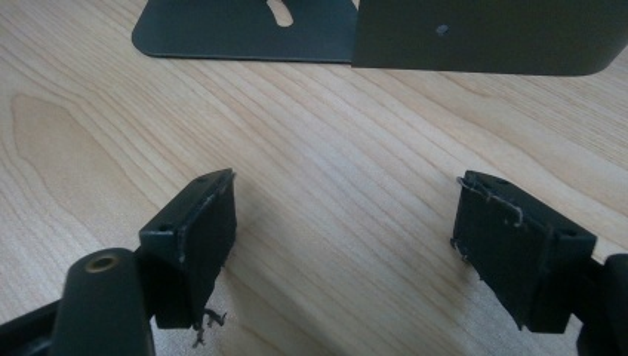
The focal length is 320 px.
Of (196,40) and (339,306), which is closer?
(339,306)

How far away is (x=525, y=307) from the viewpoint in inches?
2.45

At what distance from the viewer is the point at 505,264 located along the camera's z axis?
0.068 m

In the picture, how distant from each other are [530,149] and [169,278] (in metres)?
0.127

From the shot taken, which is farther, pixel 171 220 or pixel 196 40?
pixel 196 40

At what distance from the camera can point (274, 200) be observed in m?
0.110

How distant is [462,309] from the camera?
0.093 metres

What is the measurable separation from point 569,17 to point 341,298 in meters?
0.127

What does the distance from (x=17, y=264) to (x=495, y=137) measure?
6.66 inches

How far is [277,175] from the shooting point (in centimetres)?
11.5

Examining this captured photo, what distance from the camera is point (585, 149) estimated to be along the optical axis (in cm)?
11.9

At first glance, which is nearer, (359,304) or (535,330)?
(535,330)

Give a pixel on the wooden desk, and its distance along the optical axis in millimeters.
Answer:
(333, 134), 123 millimeters

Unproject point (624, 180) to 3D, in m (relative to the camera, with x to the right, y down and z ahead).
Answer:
(0.110, 0.001, 0.113)

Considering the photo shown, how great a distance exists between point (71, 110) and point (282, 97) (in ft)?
0.281

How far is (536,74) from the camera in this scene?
137 mm

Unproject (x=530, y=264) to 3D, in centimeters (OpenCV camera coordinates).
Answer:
(4.1, 1.7, 6.1)

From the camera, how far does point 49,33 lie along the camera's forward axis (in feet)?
0.500
